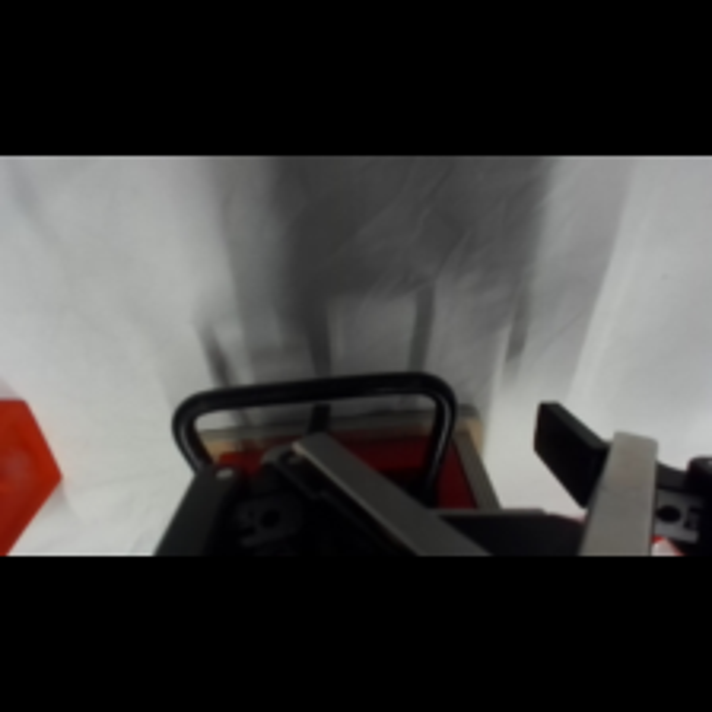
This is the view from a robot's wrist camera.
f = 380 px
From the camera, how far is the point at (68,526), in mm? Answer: About 236 millimetres
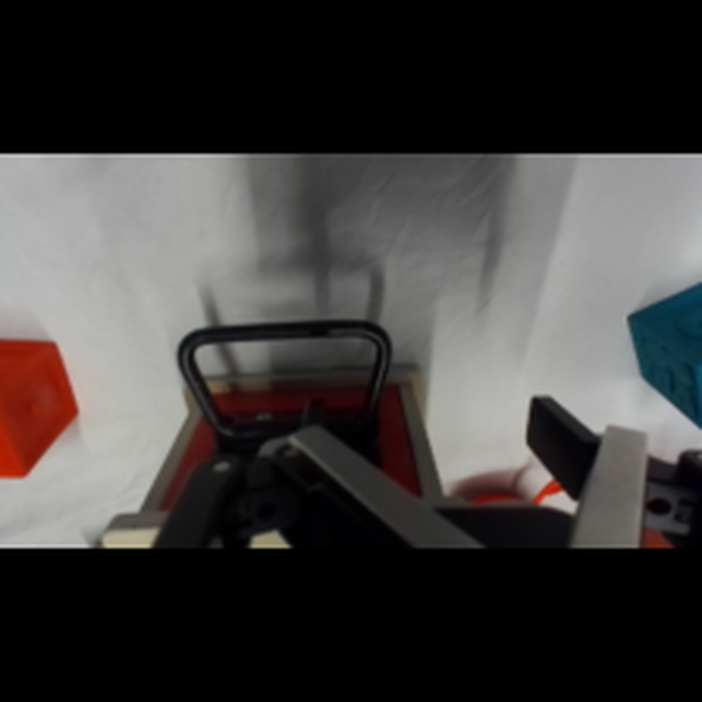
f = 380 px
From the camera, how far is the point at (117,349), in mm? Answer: About 233 millimetres
